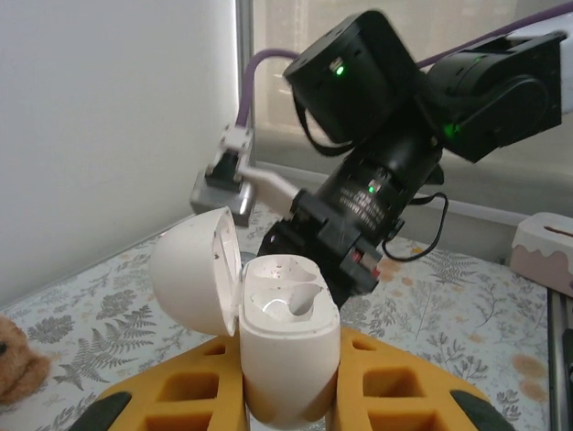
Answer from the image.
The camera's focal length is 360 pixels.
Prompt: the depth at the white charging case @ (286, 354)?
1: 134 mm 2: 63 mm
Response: 2

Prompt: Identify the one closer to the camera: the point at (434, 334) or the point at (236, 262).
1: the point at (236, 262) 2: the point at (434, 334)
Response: 1

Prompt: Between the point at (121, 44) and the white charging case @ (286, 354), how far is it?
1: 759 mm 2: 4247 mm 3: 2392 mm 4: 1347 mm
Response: 1

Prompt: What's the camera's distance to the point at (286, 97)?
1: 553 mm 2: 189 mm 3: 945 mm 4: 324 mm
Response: 3

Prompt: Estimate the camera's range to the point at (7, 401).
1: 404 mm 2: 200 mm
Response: 1

